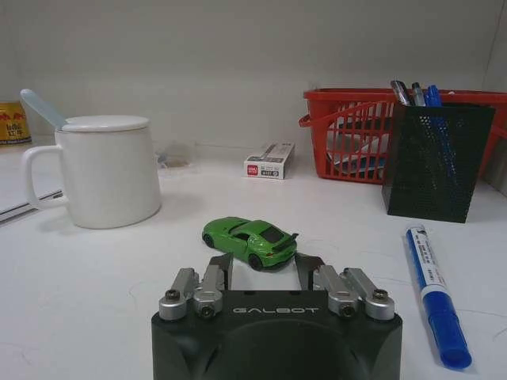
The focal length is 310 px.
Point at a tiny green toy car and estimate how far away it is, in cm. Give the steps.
Location: (251, 242)
Endpoints: (240, 261), (258, 220)
Span in pixels = sqrt((258 - 240)**2 + (261 - 220)**2) = 45 px
True span ~ 3.5 cm
Distance from the camera = focal length * true span / span in pixels = 310 * 3.5 / 45 = 24.1 cm
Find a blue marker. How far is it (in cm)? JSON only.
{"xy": [432, 285], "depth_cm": 18.6}
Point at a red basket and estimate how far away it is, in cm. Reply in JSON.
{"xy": [356, 131], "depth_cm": 38.4}
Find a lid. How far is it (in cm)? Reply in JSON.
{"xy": [105, 123], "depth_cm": 27.0}
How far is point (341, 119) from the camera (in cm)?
38.9
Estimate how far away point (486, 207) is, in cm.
33.8
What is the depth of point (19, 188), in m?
0.402
